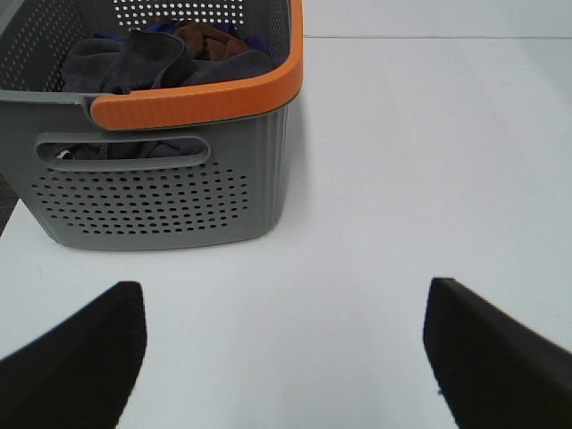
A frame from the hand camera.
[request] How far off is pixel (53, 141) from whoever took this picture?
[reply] Approximately 0.295 m.
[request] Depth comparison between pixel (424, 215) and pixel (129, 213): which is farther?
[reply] Pixel (424, 215).
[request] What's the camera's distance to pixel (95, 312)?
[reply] Approximately 0.097 m.
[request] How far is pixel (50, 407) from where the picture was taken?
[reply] Approximately 0.074 m.
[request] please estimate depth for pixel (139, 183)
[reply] Approximately 0.339 m.
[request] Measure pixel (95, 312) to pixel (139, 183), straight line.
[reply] Approximately 0.254 m.
